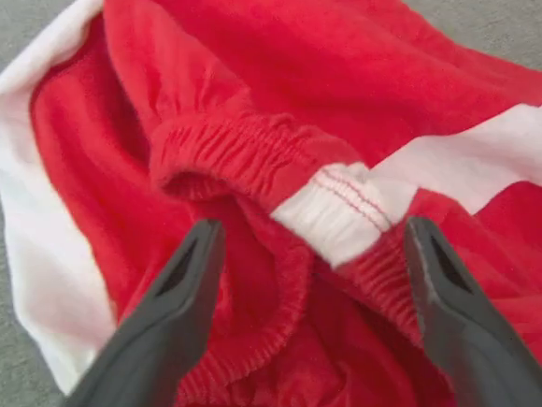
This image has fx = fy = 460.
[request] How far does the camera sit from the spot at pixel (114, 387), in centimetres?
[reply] Close to 6.8 centimetres.
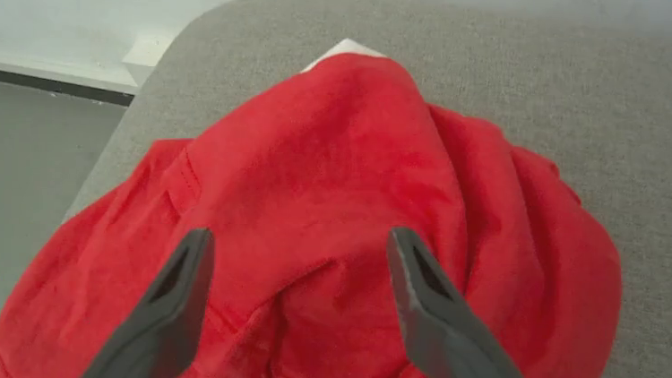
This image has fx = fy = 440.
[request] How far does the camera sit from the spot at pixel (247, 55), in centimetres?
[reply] Close to 33.0 centimetres.
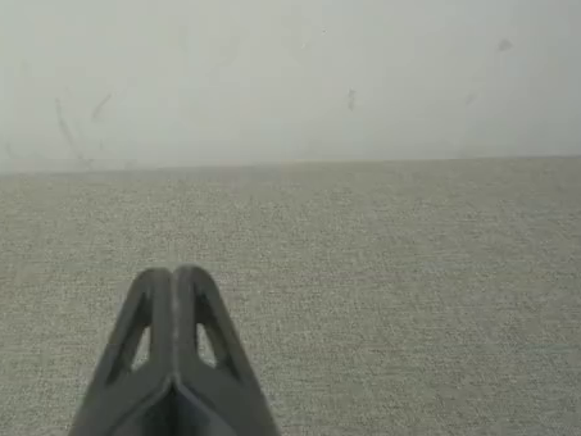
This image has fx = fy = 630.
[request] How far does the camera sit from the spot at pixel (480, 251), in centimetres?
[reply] Close to 36.3 centimetres.
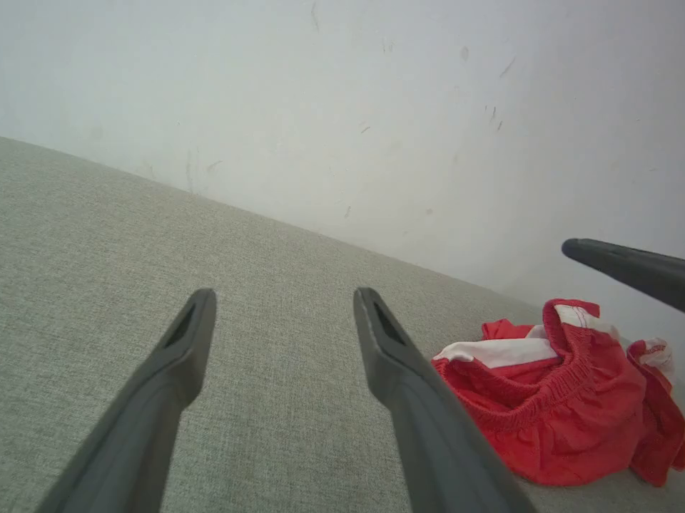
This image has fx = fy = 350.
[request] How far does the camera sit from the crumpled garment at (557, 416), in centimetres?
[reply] Close to 24.1 centimetres.
